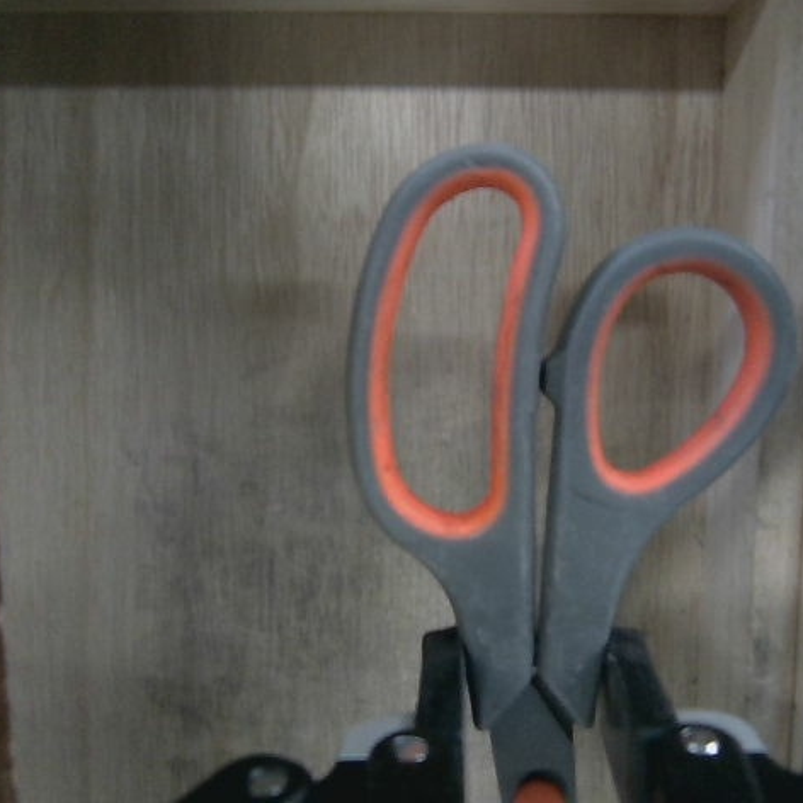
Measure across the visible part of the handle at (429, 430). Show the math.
True span ≈ 3.3 cm
Edge pixels: (351, 425), (532, 438)
Span in the image = √((532 − 351)² + (438 − 425)²) = 181 px
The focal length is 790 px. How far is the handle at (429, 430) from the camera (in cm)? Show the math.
Depth = focal length × true span ÷ span in the image = 790 × 3.3 ÷ 181 = 14.4 cm
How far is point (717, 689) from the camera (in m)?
0.186
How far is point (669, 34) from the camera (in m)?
0.185
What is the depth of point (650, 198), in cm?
18.8
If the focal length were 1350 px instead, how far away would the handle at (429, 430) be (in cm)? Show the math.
Depth = focal length × true span ÷ span in the image = 1350 × 3.3 ÷ 181 = 24.6 cm
